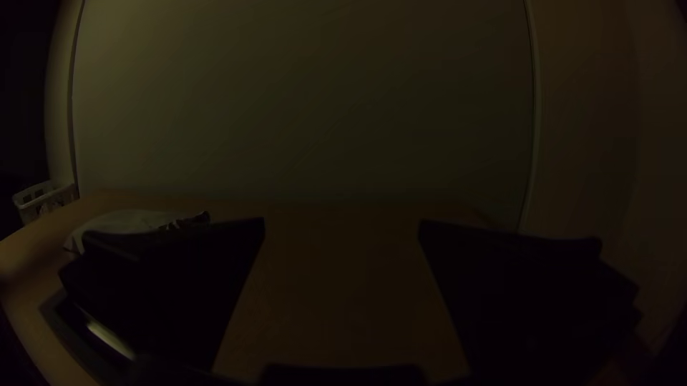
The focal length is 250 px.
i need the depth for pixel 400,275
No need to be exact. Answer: 29 centimetres
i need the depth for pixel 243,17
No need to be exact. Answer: 50 centimetres
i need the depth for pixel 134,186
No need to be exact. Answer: 62 centimetres
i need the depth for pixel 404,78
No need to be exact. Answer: 53 centimetres
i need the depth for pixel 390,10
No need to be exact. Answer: 49 centimetres
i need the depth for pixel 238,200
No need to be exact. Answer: 61 centimetres
